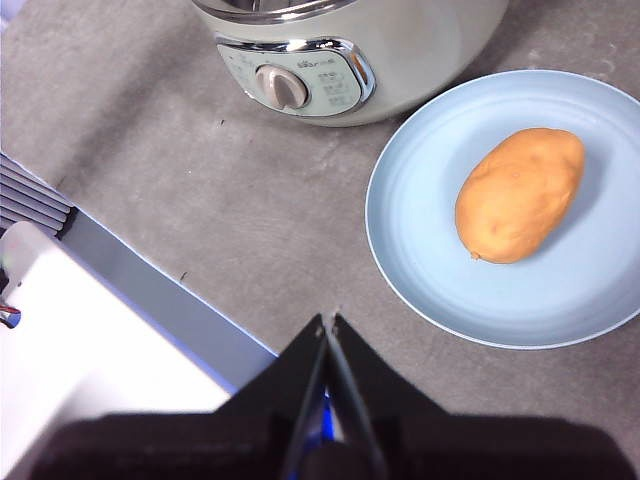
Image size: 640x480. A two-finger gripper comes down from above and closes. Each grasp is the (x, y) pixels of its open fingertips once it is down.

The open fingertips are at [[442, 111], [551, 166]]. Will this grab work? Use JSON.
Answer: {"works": false, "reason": "finger_hits_object"}

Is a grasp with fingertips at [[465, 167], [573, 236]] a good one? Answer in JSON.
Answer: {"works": true}

